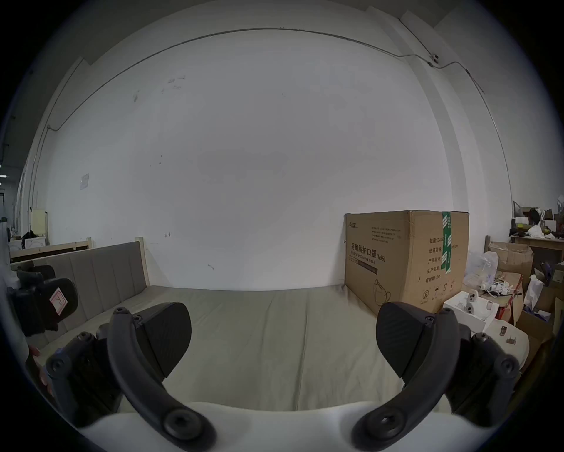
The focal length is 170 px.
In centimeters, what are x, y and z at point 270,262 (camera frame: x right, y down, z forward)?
(-7.8, 24.1, 108.6)

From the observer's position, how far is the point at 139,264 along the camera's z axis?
3.076 ft

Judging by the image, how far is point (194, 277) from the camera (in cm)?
106.3

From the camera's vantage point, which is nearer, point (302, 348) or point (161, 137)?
point (302, 348)

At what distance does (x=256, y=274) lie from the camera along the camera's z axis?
3.553 feet

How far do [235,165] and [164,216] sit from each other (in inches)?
25.73

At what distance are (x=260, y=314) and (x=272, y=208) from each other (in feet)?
2.106

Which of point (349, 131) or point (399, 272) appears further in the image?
point (349, 131)

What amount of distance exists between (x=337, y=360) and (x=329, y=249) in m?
0.760

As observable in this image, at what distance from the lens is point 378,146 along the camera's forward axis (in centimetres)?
106.7

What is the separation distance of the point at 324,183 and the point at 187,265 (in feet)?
3.695

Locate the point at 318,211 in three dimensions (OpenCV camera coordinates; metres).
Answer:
(0.244, -0.100, 1.089)

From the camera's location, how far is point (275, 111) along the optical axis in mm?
1039

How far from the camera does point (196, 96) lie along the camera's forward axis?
39.60 inches

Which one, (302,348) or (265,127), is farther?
(265,127)

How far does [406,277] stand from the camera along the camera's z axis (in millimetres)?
505

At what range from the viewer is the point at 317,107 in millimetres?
1042

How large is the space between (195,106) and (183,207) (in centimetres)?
84.5

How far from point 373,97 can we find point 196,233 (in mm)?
1830

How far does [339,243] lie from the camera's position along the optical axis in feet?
3.630

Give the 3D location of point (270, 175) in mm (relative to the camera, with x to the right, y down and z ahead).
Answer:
(-72, -336, 1065)
